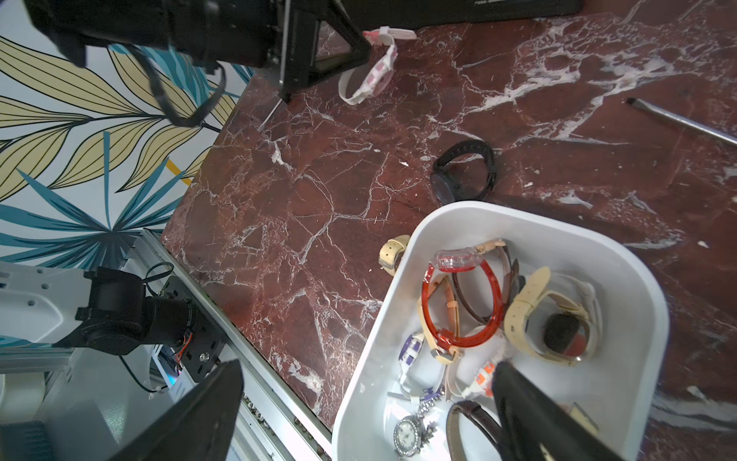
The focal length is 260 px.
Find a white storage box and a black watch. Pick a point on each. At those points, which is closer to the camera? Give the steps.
White storage box: pixel (610, 385), depth: about 19.0 cm
Black watch: pixel (449, 189), depth: about 26.1 cm
Comparison: 19.0 < 26.1
Closer: white storage box
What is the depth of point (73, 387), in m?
0.511
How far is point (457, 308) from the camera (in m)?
0.241
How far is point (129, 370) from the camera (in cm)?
44.4
